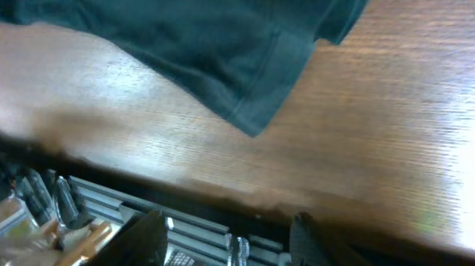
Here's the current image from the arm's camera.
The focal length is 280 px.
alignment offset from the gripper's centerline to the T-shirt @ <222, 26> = Left 0.4 centimeters and up 5.4 centimeters.
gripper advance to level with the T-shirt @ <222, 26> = 11.2 centimeters.
